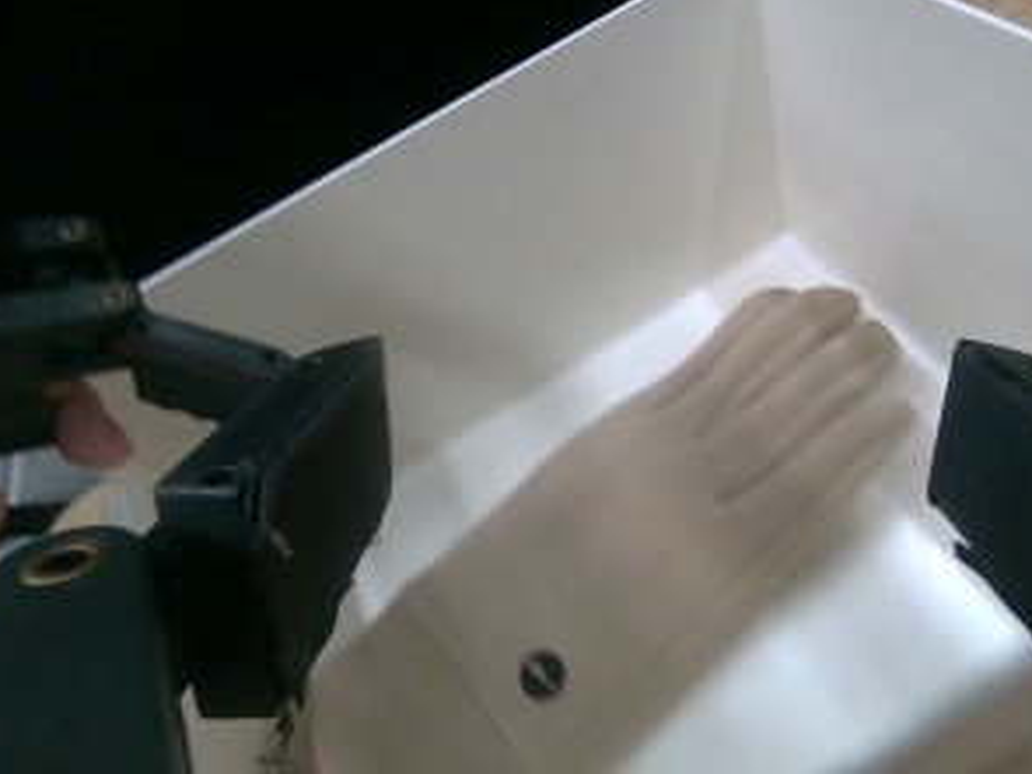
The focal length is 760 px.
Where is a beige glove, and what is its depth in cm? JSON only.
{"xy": [568, 611], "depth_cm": 25.3}
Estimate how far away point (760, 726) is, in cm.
23.6
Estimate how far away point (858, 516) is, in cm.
26.5
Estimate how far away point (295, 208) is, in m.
0.243
